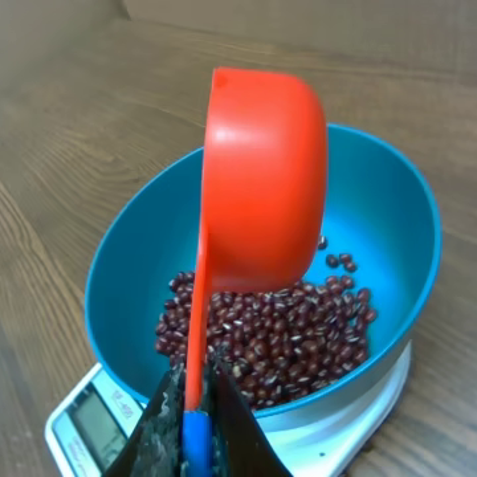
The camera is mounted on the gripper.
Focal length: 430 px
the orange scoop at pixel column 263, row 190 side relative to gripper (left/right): right
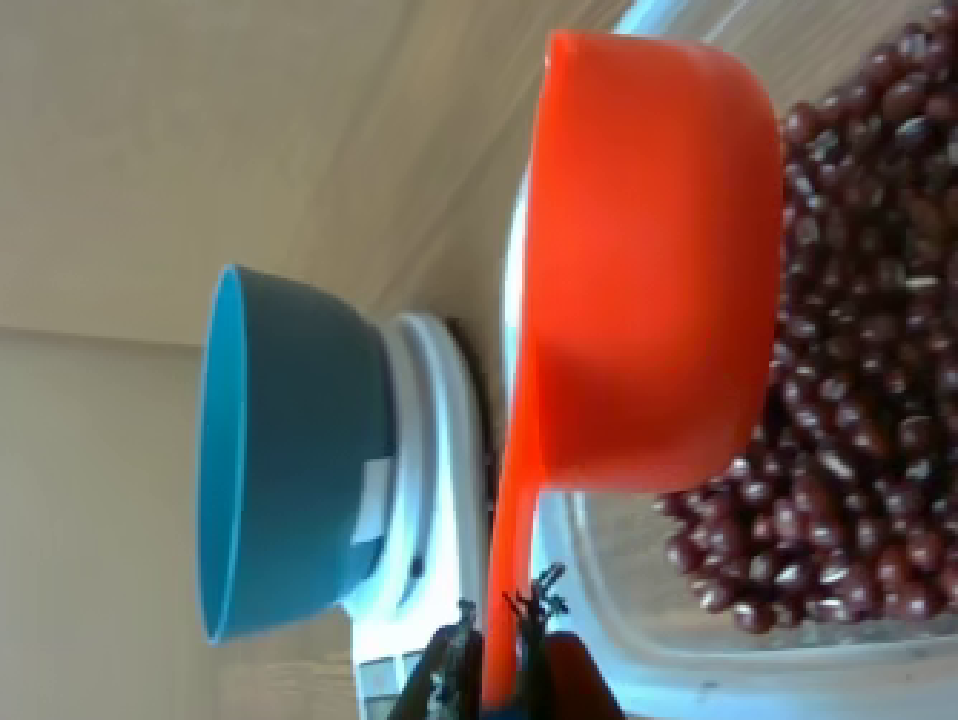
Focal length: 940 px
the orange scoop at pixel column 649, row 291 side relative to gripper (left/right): right
